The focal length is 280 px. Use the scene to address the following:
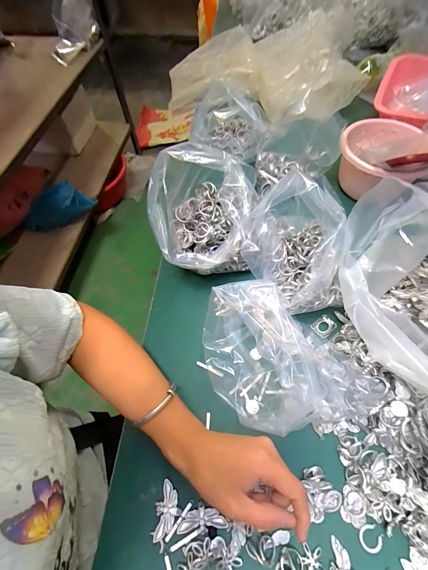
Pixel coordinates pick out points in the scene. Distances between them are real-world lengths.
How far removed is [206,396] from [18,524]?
20.3 centimetres

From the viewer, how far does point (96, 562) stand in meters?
0.271

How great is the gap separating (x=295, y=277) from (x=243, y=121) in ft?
1.281

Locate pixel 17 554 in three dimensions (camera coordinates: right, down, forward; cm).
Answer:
(-12.3, 16.9, 17.6)

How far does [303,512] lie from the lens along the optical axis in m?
0.231

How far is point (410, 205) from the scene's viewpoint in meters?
0.308

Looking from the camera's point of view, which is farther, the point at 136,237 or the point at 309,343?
the point at 136,237

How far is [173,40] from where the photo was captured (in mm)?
1396

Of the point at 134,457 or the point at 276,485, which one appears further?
the point at 134,457

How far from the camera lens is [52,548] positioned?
0.200m

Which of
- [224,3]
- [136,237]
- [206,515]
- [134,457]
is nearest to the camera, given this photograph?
[206,515]

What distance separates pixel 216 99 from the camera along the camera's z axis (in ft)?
1.734

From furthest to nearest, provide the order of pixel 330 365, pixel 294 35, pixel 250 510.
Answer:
pixel 294 35 > pixel 330 365 > pixel 250 510

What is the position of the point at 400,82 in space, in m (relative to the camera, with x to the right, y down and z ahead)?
(0.391, -0.426, 0.592)

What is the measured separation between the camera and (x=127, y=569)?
0.267 metres

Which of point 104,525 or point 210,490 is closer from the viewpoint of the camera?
point 210,490

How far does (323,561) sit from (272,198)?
367mm

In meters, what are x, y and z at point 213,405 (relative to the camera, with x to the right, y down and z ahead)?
(-0.001, 0.146, 0.341)

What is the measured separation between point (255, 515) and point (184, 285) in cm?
28.1

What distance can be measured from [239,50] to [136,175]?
96.6 centimetres

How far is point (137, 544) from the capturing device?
275mm

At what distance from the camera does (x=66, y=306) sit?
32.0cm

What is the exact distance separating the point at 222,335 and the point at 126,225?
3.909 feet
